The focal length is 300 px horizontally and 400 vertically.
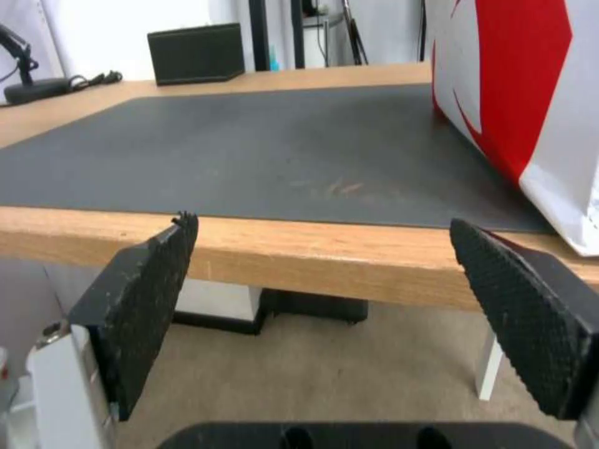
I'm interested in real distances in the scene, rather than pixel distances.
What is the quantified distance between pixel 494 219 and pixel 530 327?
0.15 metres

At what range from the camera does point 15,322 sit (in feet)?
3.27

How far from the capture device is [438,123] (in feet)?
1.22

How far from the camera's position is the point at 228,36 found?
0.74 meters

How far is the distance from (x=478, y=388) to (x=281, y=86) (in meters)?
0.96

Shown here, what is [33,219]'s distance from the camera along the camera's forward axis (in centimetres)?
28.0

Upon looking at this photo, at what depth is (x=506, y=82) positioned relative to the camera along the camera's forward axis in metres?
0.19

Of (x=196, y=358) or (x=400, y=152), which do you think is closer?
(x=400, y=152)

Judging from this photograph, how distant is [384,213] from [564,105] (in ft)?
0.38

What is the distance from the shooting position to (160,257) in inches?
3.83

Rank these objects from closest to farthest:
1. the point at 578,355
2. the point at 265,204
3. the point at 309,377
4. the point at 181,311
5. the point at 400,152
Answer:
the point at 578,355, the point at 265,204, the point at 400,152, the point at 309,377, the point at 181,311

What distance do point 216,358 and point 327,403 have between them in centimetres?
45.9

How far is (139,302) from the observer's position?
0.09 m

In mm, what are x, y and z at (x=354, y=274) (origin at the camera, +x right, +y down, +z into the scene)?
(35, 27, 207)

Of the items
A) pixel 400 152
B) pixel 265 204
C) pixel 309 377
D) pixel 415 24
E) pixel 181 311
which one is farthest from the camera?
pixel 415 24

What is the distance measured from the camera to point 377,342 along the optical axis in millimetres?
1168

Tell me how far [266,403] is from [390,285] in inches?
37.46

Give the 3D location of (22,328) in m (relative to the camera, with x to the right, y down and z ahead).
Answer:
(-0.955, 0.271, 1.018)

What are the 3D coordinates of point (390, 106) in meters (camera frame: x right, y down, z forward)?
(0.130, -0.129, 0.446)

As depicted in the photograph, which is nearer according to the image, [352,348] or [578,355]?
[578,355]

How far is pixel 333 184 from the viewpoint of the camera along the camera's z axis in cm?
27.6

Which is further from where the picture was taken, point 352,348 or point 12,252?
point 352,348
